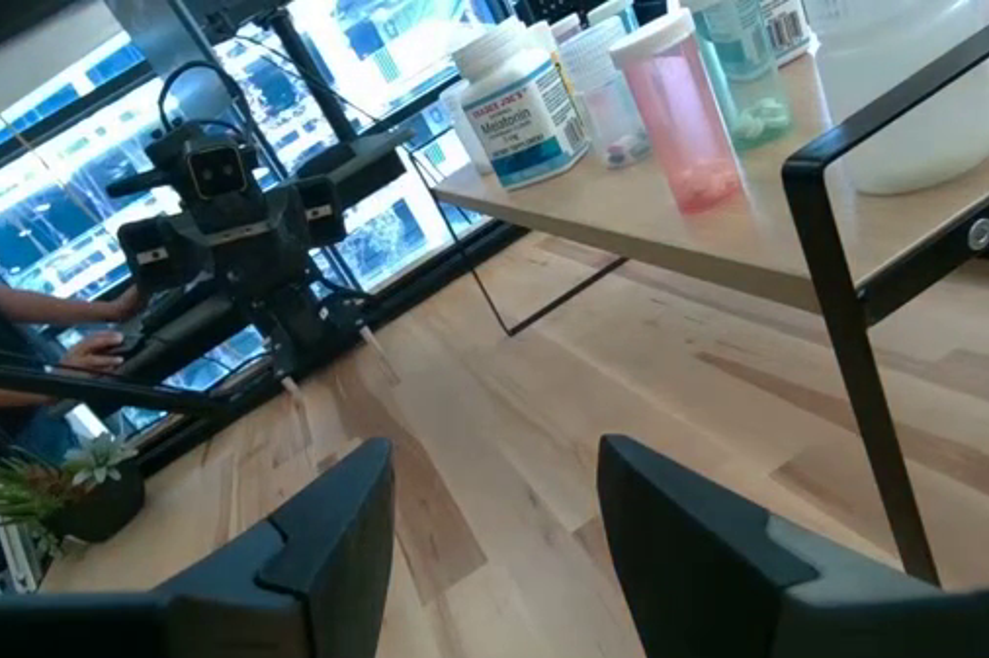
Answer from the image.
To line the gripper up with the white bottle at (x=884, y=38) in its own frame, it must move 74 mm up.
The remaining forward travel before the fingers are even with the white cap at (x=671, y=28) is 116 mm.
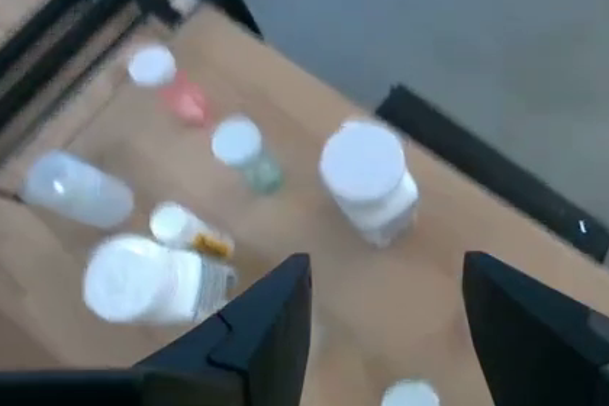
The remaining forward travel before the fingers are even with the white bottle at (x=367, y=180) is 108 mm.
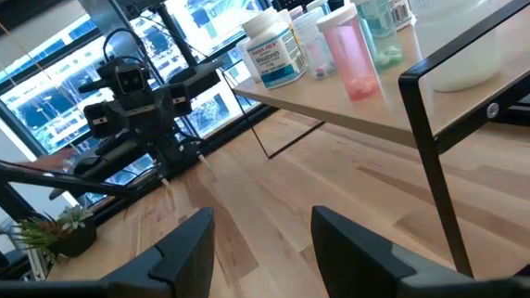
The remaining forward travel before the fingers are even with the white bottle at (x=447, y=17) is 76 mm.
